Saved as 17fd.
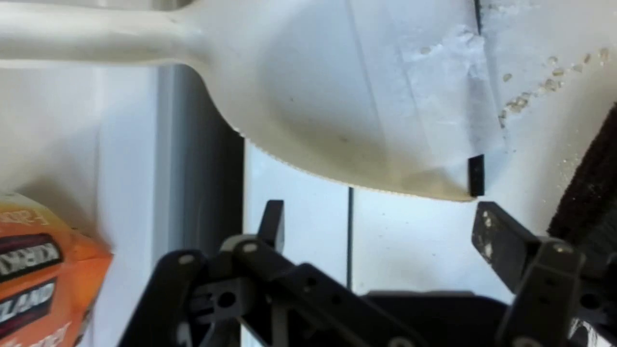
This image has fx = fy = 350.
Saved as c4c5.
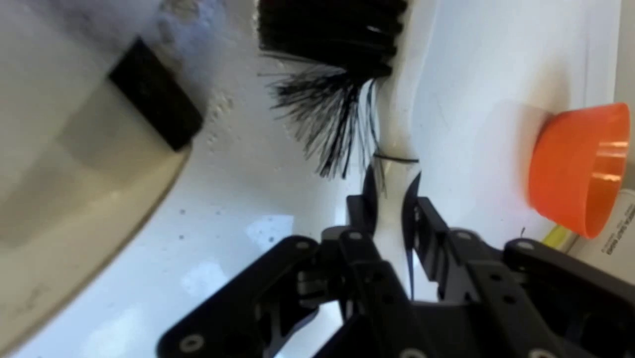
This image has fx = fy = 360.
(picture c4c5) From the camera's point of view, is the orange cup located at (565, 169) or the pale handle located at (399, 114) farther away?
The orange cup.
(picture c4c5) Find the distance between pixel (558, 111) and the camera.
335 mm.
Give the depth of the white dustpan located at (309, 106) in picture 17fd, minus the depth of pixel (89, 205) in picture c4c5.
152 mm.
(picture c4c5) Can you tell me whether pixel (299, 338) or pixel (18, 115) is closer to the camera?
Pixel (18, 115).
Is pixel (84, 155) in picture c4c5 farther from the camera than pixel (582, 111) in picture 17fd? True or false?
False.
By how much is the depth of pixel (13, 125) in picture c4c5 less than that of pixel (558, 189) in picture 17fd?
190 mm.
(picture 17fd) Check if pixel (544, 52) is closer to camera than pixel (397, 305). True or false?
False.
